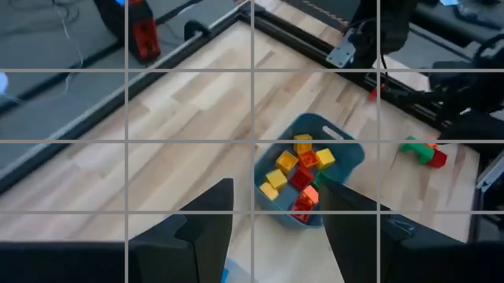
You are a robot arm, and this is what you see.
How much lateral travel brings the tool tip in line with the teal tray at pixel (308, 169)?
0.095m to the right.
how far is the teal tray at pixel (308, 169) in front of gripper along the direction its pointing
Approx. 0.361m.
